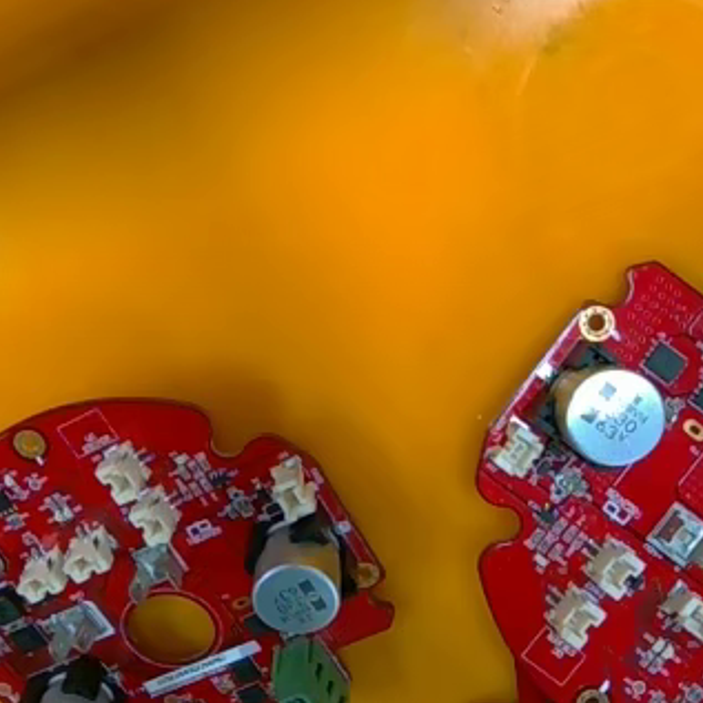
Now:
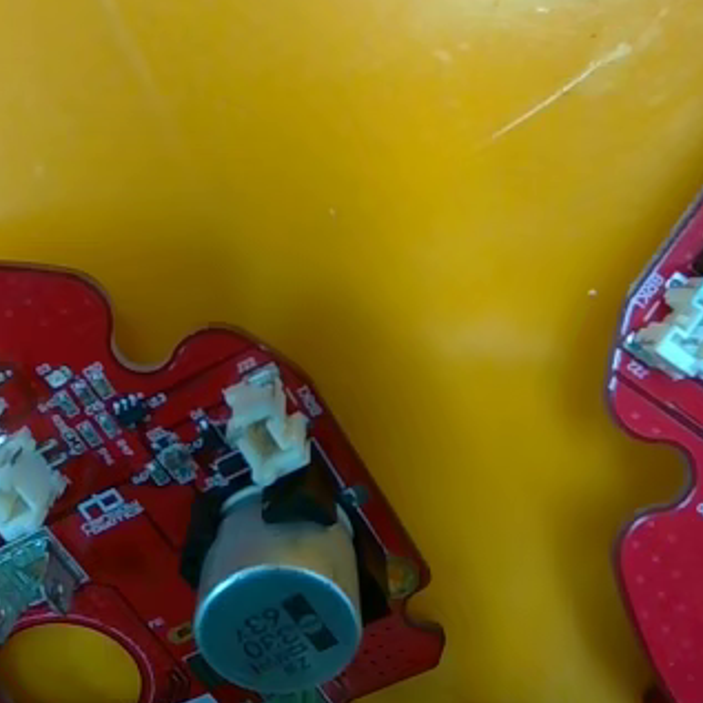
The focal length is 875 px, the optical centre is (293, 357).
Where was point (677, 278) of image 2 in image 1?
[514, 419]
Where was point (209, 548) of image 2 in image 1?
[260, 554]
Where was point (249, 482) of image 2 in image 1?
[282, 519]
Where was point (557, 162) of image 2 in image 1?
[459, 347]
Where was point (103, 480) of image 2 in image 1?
[201, 514]
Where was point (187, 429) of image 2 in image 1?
[249, 488]
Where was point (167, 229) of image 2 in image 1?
[240, 373]
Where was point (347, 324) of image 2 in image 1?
[340, 429]
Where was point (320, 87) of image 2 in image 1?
[328, 302]
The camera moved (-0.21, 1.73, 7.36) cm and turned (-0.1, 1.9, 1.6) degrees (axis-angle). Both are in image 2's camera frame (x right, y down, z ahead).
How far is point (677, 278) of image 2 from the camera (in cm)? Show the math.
In image 1: (514, 419)
Lens distortion: small
Corrected for the turn = (514, 419) rotated by (0.1, -1.9, -1.6) degrees = (485, 411)
Disparity in x = 485 − 677 = -192 px
Pixels from centre = 485 − 293 = 192 px
Depth = (focal length × move right − pixels from centre × move ahead) ÷ disparity = (875 × (-0.21) − 192 × 7.36) ÷ (-192) = (-183.75 − 1413.12) ÷ (-192) = -1596.87 ÷ (-192) = 8.3 cm
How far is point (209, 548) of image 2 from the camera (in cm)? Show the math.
In image 1: (260, 554)
Lens distortion: small
Corrected for the turn = (260, 554) rotated by (0.1, -1.9, -1.6) degrees = (236, 554)
Disparity in x = 236 − 209 = 27 px
Pixels from centre = 236 − 293 = -57 px
Depth = (focal length × move right − pixels from centre × move ahead) ÷ disparity = (875 × (-0.21) − (-57) × 7.36) ÷ 27 = (-183.75 − (-419.52)) ÷ 27 = 235.77 ÷ 27 = 8.7 cm
